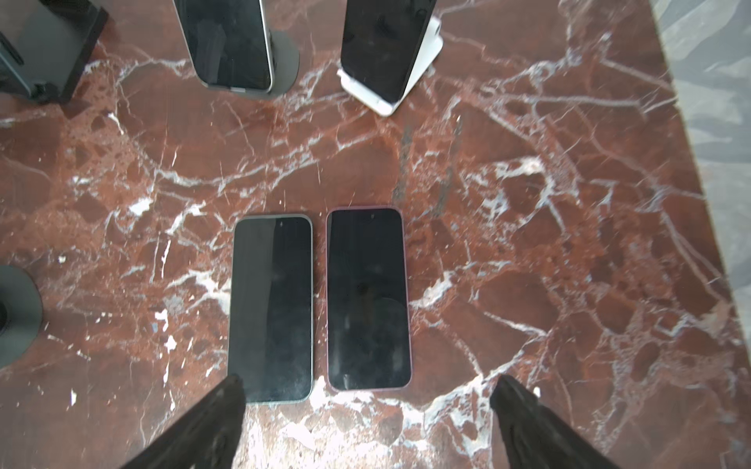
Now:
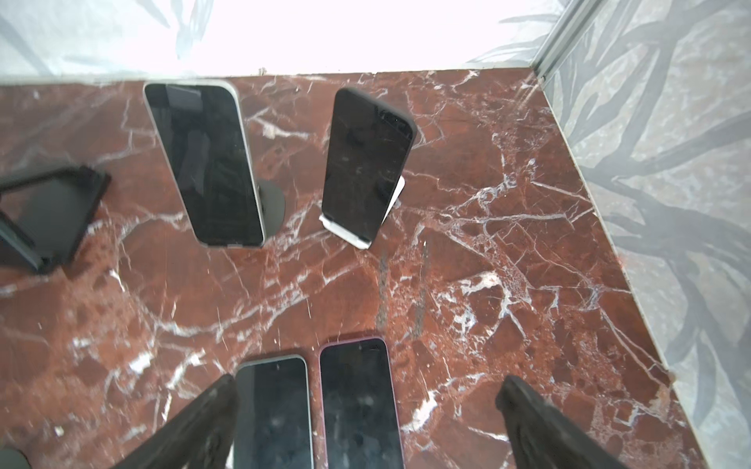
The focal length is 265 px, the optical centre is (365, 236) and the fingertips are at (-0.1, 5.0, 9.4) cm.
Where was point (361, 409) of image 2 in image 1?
[368, 278]
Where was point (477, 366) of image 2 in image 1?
[502, 253]
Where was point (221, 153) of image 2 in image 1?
out of view
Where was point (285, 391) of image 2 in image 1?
[288, 249]
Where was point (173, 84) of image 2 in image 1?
out of view
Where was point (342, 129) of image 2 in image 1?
out of view
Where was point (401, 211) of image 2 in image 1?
[435, 80]
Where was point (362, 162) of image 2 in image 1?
out of view
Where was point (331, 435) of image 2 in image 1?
[333, 298]
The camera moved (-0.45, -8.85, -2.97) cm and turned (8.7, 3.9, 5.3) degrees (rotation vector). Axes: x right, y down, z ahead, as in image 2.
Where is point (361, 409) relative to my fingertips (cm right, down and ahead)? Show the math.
In image 1: (368, 278)
Lens distortion: small, but non-square pixels can throw off triangulation
Estimated depth ≈ 25.7 cm
Right of the camera ≈ -0.4 cm
Down from the camera ≈ 15.8 cm
From the fingertips = (right, down, depth) - fingertips = (-0.4, 15.8, 25.7) - (-0.1, 5.0, 9.4) = (-0.3, 10.8, 16.3) cm
Between the fingers? no
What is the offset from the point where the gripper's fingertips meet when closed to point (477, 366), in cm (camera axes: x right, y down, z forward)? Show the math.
In image 1: (502, 253)
Lens distortion: small, but non-square pixels can throw off triangulation
Estimated depth ≈ 28.5 cm
Right of the camera ≈ 12.1 cm
Down from the camera ≈ 13.1 cm
From the fingertips = (right, down, depth) - fingertips = (12.1, 13.1, 28.5) - (-0.1, 5.0, 9.4) = (12.2, 8.1, 19.1) cm
Between the fingers? no
